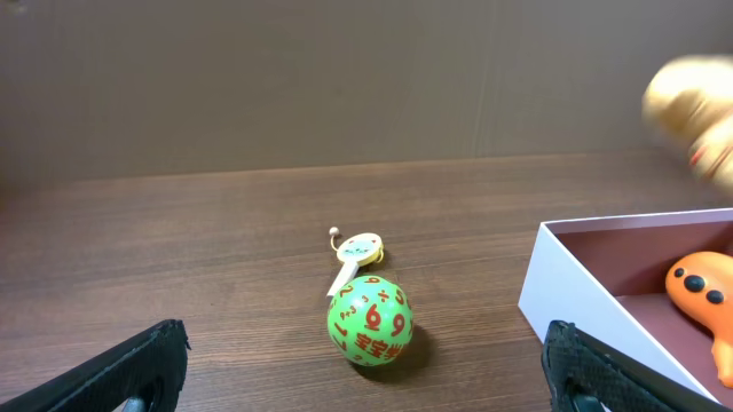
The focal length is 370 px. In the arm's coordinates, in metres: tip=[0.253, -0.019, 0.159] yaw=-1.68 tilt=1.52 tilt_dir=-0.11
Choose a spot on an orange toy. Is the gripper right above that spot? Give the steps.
Orange toy: pixel (701, 275)
Going straight down, the gripper lands: below the image
Offset right in the image ≈ 0.268 m
Offset up in the image ≈ 0.165 m
Image right, in the arm's axes = (cos(yaw), sin(yaw)) = (cos(-1.68), sin(-1.68)) = (-0.109, -0.994)
Image up, in the arm's axes = (-sin(yaw), cos(yaw)) = (0.994, -0.109)
Move = offset right * image right + offset up * image up = 0.268 * (-0.109, -0.994) + 0.165 * (0.994, -0.109) = (0.135, -0.284) m
New position = tip + move = (0.253, -0.019) + (0.135, -0.284) = (0.388, -0.303) m
Distance to move = sqrt(0.135^2 + (-0.284)^2) = 0.314 m
Lined up (within 0.02 m)? 0.314 >= 0.02, so no
